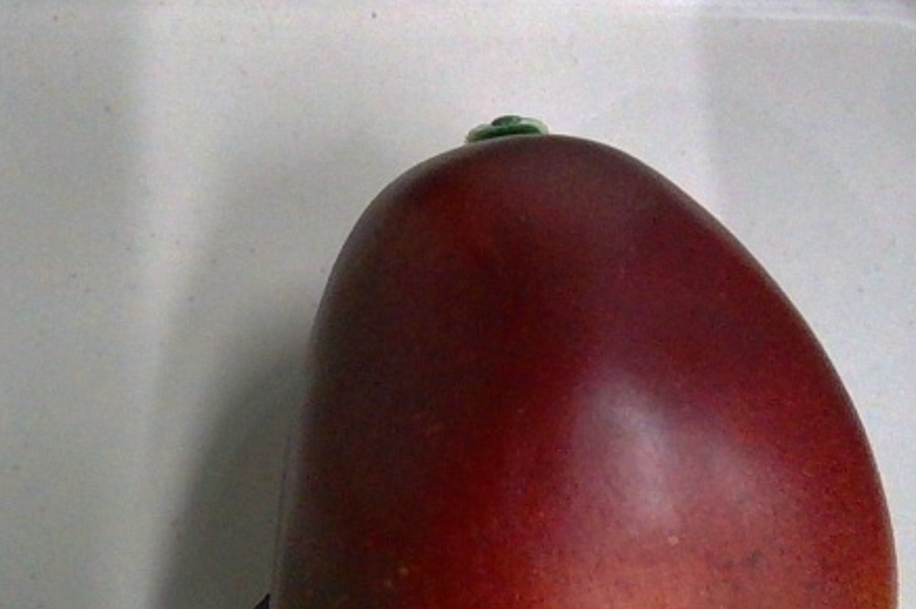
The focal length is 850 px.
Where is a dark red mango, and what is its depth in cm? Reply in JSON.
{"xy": [587, 586], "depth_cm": 6.2}
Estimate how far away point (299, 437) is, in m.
0.077
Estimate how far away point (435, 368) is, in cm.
6.9
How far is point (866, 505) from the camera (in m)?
0.072
